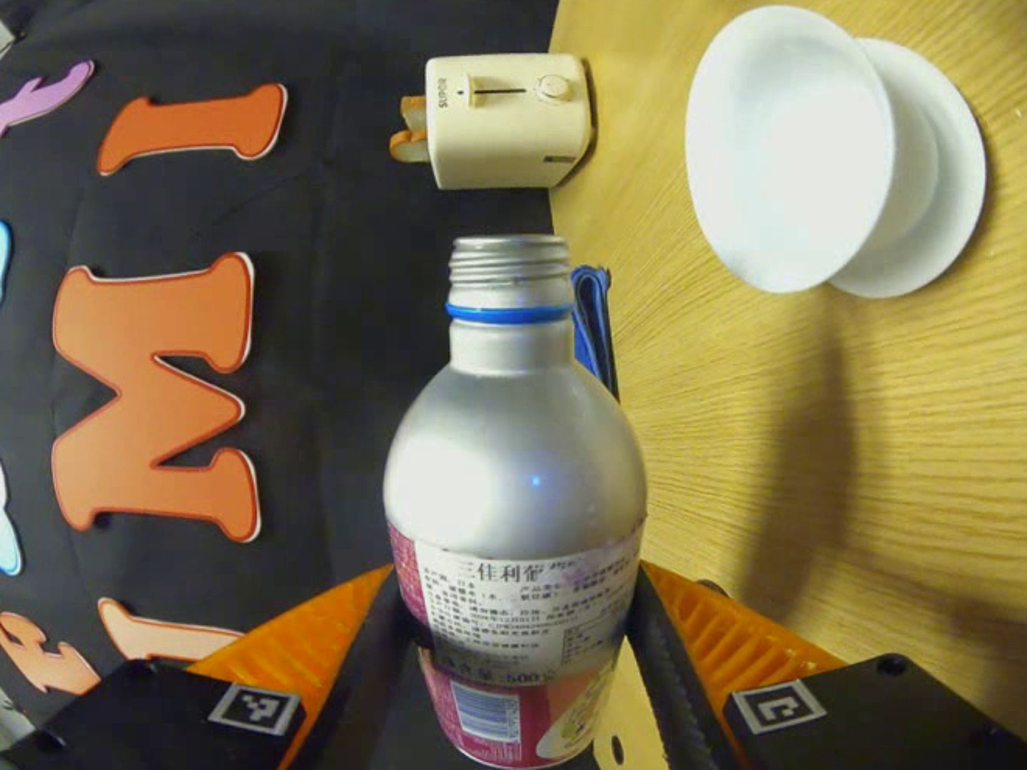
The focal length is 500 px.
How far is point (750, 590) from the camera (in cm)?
19.5
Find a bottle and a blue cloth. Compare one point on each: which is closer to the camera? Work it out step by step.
Bottle: pixel (514, 461), depth ≈ 9.2 cm
Blue cloth: pixel (590, 279), depth ≈ 44.5 cm
Comparison: 9.2 < 44.5
Closer to the camera: bottle
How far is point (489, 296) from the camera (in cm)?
9.4
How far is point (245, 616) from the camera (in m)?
0.459
